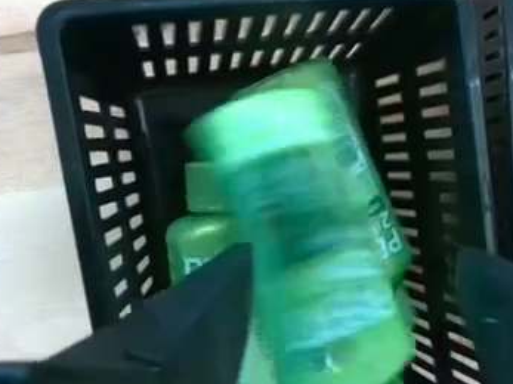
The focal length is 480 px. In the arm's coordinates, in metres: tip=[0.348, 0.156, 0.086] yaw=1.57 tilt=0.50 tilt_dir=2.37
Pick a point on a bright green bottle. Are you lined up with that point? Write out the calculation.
Bright green bottle: pixel (309, 251)
Where the gripper would land: (304, 246)
Gap right in the picture: about 0.001 m
Gap up in the picture: about -0.002 m
Picture right, in the arm's axes = (cos(yaw), sin(yaw)) = (cos(1.57), sin(1.57)) = (0.001, 1.000)
Picture up, in the arm's axes = (-sin(yaw), cos(yaw)) = (-1.000, 0.001)
Move = gap right * picture right + gap up * picture up = 0.001 * (0.001, 1.000) + (-0.002) * (-1.000, 0.001) = (0.002, 0.001) m
Target = tip + move = (0.348, 0.156) + (0.002, 0.001) = (0.350, 0.157) m
Distance to move = sqrt(0.002^2 + 0.001^2) = 0.002 m
Lined up (within 0.02 m)? 0.002 < 0.02, so yes
